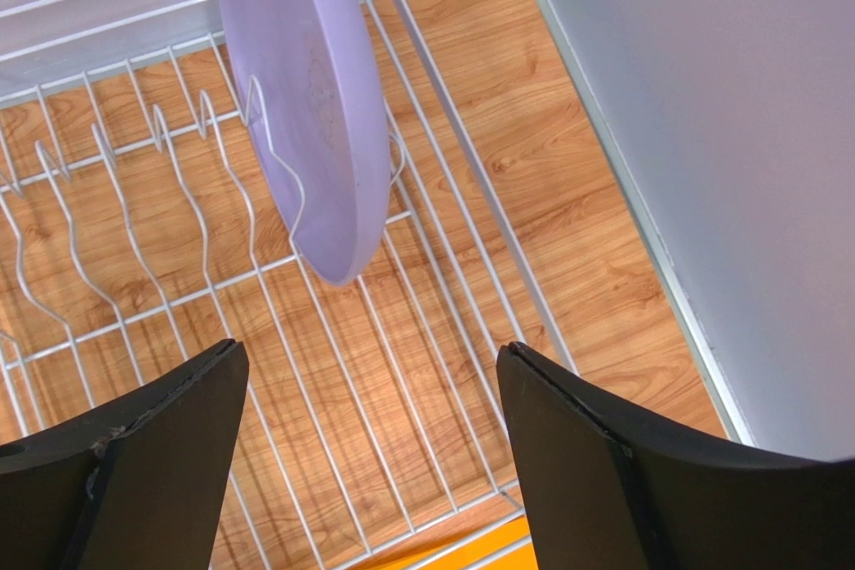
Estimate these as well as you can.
how much further does the gripper need to advance to be level with the dish rack at pixel (144, 307)
Give it in centimetres.
Answer:
Counting only the direction the gripper points, the dish rack at pixel (144, 307) is ahead of the jaw tips by 12.9 cm.
gripper to the dish rack at pixel (144, 307): go left or go right?
Answer:
Relative to my fingers, the dish rack at pixel (144, 307) is on my left.
